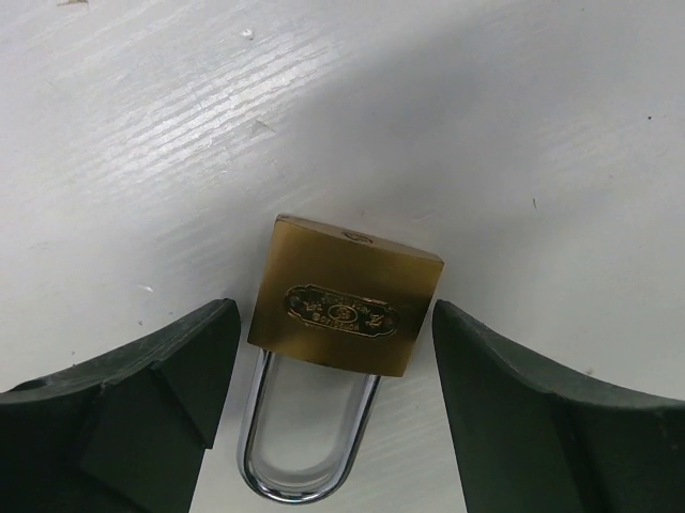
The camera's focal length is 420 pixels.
how much to nudge the hand left or right for the padlock
Reply in plain English. -> The sideways correction needed to align the end effector with the padlock is 0.6 cm right.
Report the depth value at the padlock. Reply in plain English. -> Along the camera's viewing axis, the padlock is 13.4 cm out.
